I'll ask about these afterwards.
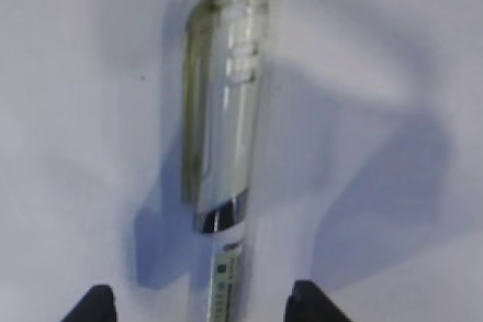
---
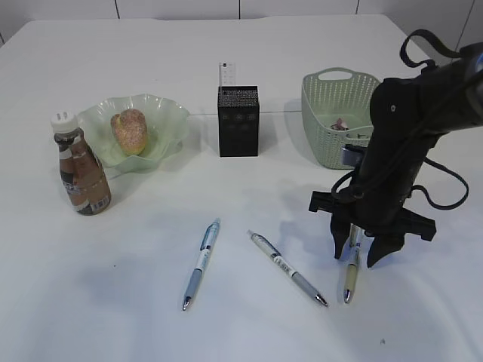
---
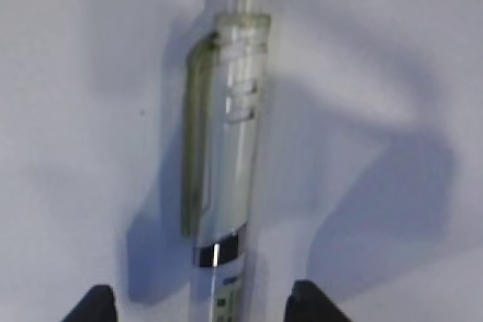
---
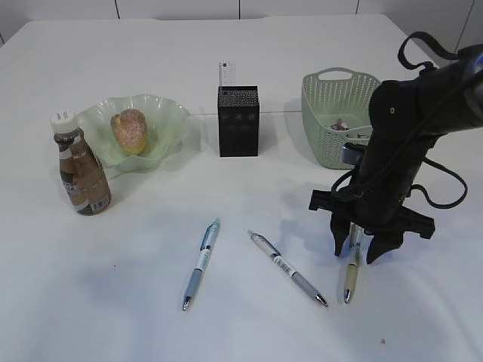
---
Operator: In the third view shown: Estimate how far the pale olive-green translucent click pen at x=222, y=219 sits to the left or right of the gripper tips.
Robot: 5 millimetres right
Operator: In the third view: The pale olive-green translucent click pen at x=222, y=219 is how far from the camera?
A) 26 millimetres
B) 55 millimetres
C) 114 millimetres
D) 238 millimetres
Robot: C
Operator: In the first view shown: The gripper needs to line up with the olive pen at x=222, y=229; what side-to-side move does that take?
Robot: 6 millimetres right
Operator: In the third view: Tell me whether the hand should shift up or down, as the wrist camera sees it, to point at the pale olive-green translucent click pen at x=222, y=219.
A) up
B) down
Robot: A
